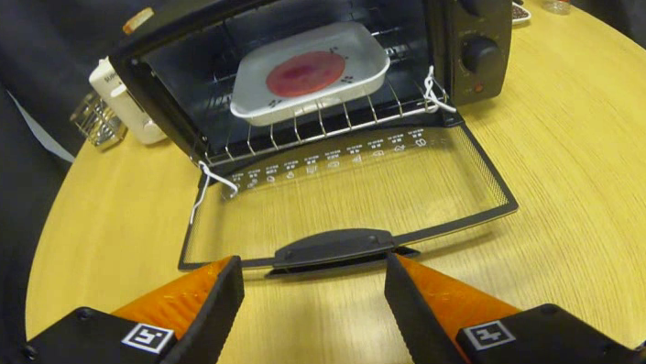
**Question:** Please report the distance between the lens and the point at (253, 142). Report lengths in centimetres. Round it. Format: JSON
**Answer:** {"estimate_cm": 28}

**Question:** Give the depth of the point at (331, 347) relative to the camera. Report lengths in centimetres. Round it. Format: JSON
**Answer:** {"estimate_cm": 19}

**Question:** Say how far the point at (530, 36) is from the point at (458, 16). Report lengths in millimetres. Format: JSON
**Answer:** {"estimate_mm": 256}

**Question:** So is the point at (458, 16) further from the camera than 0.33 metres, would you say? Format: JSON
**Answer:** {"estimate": false}

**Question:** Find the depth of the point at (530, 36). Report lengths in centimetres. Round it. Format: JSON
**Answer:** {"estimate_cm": 31}

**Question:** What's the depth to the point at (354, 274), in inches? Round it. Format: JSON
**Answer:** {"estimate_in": 9}

